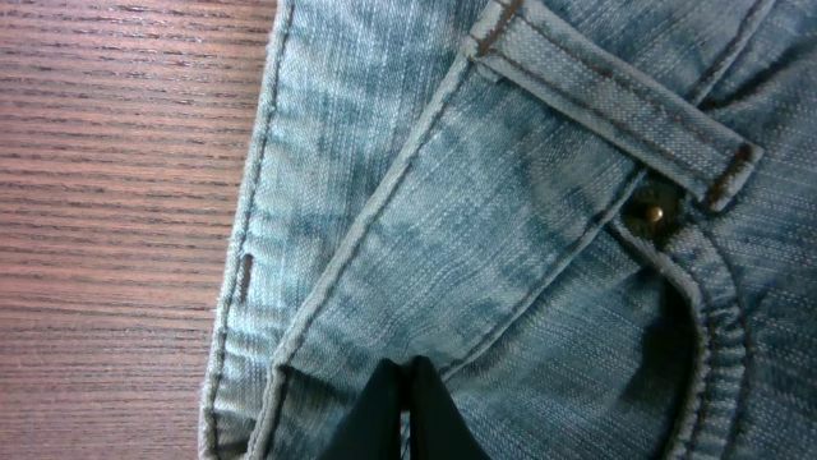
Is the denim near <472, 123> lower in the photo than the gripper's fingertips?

No.

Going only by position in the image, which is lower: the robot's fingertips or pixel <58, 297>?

The robot's fingertips are lower in the image.

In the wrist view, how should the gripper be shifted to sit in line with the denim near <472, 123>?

0.5 in right and 2.2 in up to line up with the denim near <472, 123>.

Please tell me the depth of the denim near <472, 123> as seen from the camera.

That's 2.9 in.

